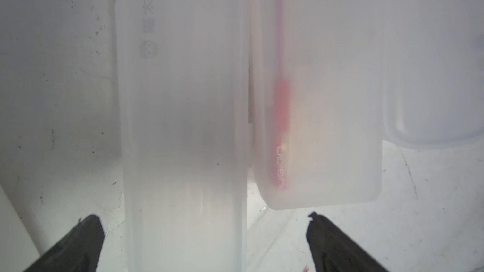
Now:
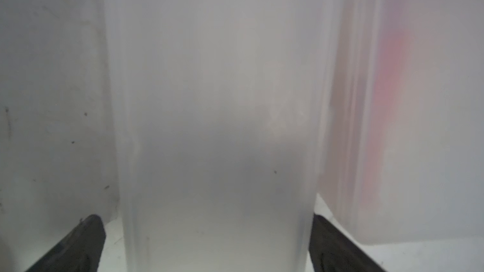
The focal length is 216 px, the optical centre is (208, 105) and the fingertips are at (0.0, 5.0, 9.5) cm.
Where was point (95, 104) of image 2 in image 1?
[109, 126]
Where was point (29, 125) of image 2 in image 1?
[66, 141]
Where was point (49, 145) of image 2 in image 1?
[77, 154]
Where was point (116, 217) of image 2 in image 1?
[119, 205]
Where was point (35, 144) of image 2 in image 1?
[69, 154]
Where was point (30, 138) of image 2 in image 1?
[65, 149]
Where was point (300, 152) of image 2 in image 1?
[234, 150]
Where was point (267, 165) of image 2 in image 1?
[216, 158]
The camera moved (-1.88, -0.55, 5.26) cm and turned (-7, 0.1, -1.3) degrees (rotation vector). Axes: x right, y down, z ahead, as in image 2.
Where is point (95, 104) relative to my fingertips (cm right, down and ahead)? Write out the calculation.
Same point in image 1: (109, 126)
Lens distortion: small, but non-square pixels can throw off triangulation
Depth by eye ≈ 9.1 cm
Right of the camera = (x - centre x) · depth / focal length = (95 - 208) · 9.1 / 216 = -4.8 cm
Down from the camera = (y - centre y) · depth / focal length = (104 - 105) · 9.1 / 216 = 0.0 cm
From the fingertips = (right, down, depth) - fingertips = (-4.8, 0.0, 9.1) - (0.0, 5.0, 9.5) = (-4.8, -5.0, -0.4) cm
Is that point where the fingertips would close? no
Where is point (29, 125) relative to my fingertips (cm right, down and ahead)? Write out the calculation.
Same point in image 1: (66, 141)
Lens distortion: small
Corrected for the turn = (66, 141) rotated by (7, -0.1, 1.3) degrees = (67, 111)
Parallax in x = 67 - 29 = 38 px
Pixels from centre = 67 - 208 = -141 px
Depth = (focal length · move right - pixels from centre · move ahead) / parallax = (216 · (-1.88) - (-141) · 5.26) / 38 = (-406.08 - (-741.66)) / 38 = 335.58 / 38 = 8.8 cm
Right of the camera = (x - centre x) · depth / focal length = (29 - 208) · 8.8 / 216 = -7.3 cm
Down from the camera = (y - centre y) · depth / focal length = (125 - 105) · 8.8 / 216 = 0.8 cm
From the fingertips = (right, down, depth) - fingertips = (-7.3, 0.8, 8.8) - (0.0, 5.0, 9.5) = (-7.3, -4.2, -0.7) cm
Is that point where the fingertips would close? no
